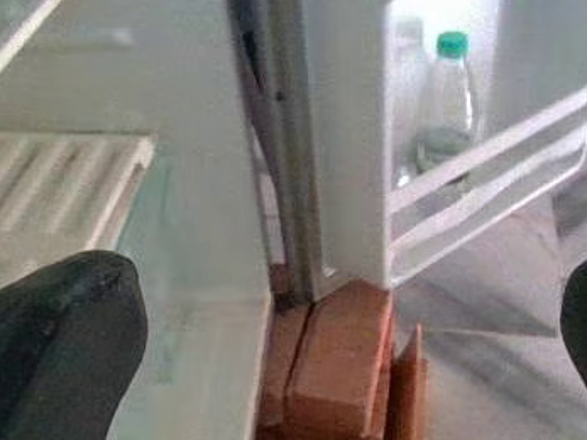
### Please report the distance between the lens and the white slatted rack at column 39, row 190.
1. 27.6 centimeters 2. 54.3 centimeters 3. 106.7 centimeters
2

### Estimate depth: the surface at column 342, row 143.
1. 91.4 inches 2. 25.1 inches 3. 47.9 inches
2

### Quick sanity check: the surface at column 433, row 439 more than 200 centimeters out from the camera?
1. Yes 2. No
2

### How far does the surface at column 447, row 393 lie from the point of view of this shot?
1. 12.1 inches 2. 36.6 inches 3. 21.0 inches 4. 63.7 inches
2

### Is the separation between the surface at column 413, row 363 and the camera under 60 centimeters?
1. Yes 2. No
2

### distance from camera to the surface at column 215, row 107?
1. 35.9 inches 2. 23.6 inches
2

